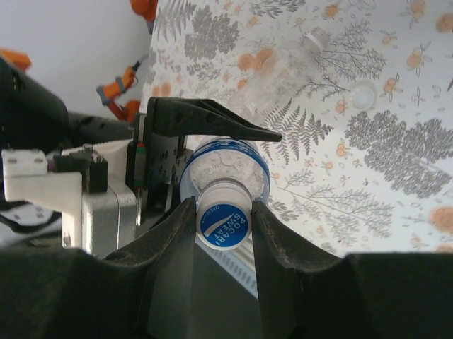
**Question:** Estimate how much forward motion is left before the fingertips come level with the loose white cap at (364,95). Measure in inches.
**Answer:** 8.6in.

**Question:** Is the loose white cap at (364,95) left or right of the robot hand?
**Answer:** Right.

